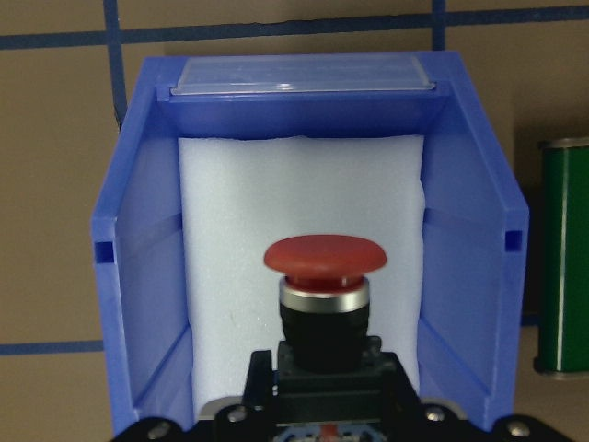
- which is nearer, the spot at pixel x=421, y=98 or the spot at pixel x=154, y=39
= spot at pixel x=421, y=98
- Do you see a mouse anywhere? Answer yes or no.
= no
